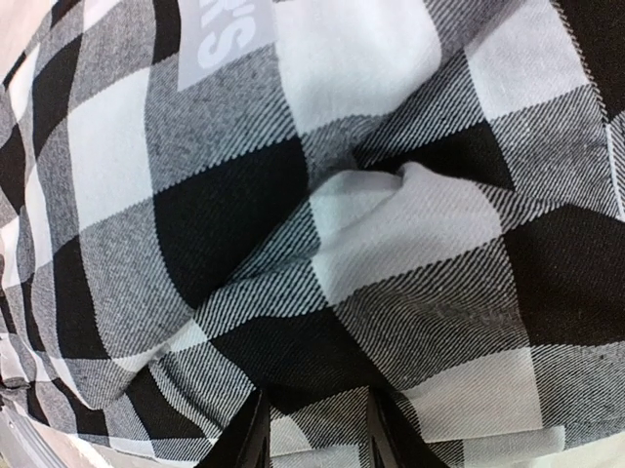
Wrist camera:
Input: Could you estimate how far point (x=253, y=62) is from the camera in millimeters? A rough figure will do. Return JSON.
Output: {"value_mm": 62}
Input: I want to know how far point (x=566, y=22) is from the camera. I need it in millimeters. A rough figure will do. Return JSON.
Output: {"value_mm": 60}
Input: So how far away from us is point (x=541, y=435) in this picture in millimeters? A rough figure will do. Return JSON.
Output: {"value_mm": 74}
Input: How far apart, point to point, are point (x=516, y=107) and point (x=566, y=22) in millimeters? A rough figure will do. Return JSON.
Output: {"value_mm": 32}
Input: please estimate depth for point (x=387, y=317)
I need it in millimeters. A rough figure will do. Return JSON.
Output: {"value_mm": 70}
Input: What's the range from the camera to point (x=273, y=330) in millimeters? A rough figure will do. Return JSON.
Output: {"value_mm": 78}
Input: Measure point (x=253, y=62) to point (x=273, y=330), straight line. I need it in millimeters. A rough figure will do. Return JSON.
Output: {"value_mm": 61}
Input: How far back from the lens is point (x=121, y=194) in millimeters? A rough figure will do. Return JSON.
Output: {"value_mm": 71}
